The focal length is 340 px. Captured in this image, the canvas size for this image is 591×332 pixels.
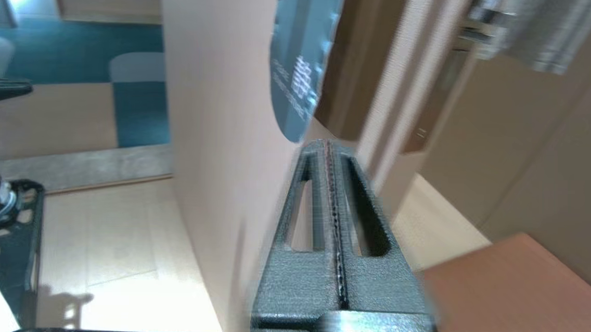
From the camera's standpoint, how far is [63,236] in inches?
43.71

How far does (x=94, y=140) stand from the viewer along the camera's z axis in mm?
1523

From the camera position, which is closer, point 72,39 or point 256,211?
point 256,211

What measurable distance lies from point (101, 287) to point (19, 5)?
8.668ft

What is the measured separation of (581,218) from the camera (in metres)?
0.651

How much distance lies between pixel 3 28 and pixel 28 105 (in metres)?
1.186

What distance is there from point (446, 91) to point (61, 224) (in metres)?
1.317

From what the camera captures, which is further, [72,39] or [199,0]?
[72,39]

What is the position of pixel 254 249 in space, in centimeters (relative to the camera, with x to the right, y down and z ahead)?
(-7.0, 14.1, 56.3)

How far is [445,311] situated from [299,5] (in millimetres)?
521

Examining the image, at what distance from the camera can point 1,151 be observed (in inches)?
54.11

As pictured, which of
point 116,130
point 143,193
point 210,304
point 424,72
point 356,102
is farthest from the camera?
point 116,130

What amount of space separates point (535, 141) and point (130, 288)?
1128 millimetres

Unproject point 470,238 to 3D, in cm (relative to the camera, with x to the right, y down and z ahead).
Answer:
(41.7, 17.2, 79.6)

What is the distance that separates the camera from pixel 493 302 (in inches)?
21.84

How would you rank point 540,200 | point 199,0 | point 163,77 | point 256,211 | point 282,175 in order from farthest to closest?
point 163,77 > point 540,200 > point 199,0 > point 256,211 > point 282,175

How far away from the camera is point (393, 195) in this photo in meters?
0.298

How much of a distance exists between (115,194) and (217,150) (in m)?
0.829

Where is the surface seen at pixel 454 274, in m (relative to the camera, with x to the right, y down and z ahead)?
(0.280, 0.191, 0.587)

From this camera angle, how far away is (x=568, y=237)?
0.676m

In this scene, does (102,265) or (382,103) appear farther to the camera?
(102,265)

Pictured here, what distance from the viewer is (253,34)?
41.9cm

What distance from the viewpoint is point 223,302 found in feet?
2.792
